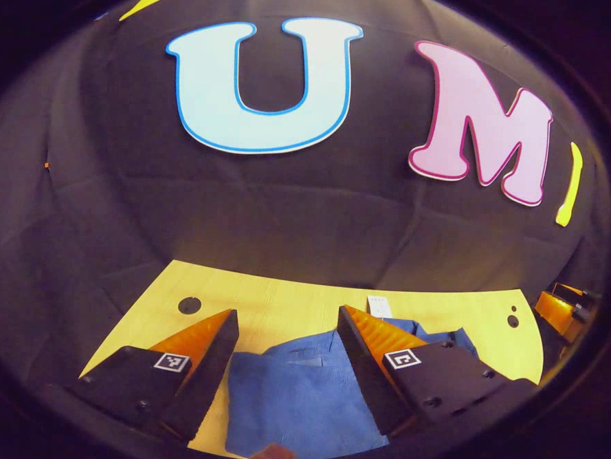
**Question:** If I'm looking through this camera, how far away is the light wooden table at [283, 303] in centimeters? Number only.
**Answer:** 47

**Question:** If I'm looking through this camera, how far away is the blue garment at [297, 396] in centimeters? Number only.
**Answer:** 26

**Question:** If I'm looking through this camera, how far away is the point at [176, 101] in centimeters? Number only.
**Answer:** 26

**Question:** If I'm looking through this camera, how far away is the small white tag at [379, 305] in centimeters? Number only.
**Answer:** 46

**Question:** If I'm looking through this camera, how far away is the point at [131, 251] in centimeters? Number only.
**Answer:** 52

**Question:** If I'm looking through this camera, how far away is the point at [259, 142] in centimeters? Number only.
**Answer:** 32

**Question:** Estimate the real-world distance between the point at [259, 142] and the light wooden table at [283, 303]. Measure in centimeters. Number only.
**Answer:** 38

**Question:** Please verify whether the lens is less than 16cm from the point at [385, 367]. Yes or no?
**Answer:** yes

